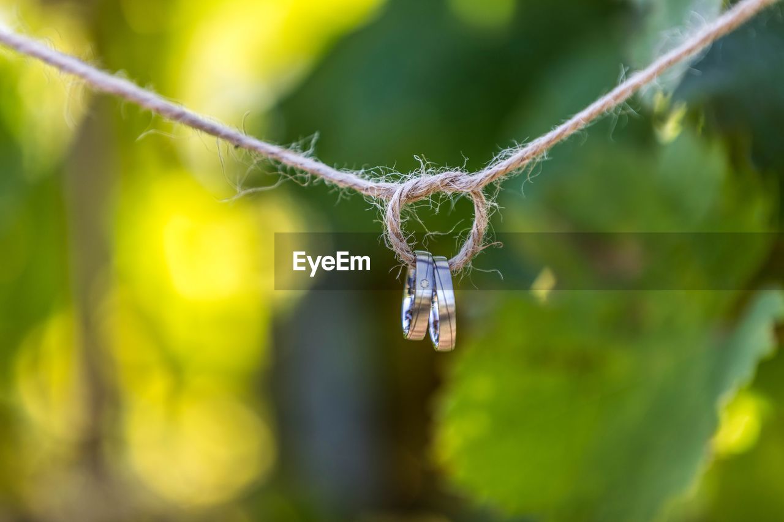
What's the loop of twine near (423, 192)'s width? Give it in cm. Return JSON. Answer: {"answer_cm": 2.3}
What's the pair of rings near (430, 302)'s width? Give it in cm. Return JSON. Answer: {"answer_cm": 1.1}
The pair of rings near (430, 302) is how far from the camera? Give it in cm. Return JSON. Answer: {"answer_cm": 23.5}
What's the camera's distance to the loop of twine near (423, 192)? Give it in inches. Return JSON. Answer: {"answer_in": 9.2}
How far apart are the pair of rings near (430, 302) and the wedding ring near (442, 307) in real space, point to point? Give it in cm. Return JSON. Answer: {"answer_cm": 0.4}
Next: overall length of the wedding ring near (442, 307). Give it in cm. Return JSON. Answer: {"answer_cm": 2.1}
